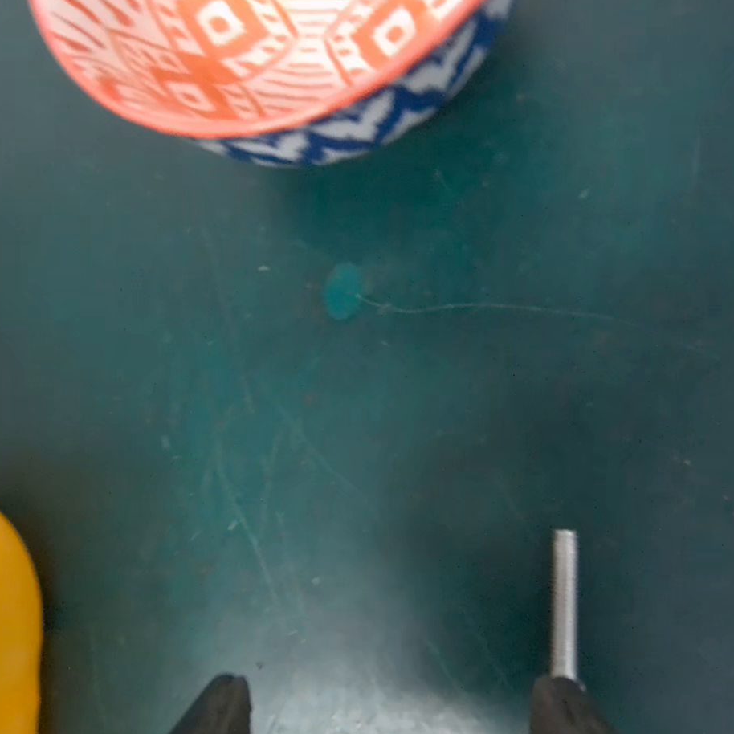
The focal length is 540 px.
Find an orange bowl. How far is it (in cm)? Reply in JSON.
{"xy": [259, 31], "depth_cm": 15.0}
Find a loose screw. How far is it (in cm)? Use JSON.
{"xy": [562, 600], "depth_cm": 12.5}
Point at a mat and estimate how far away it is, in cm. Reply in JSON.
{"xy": [343, 433], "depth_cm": 14.5}
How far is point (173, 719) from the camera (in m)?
0.15
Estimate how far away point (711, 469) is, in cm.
12.2
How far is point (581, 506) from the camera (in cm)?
12.8
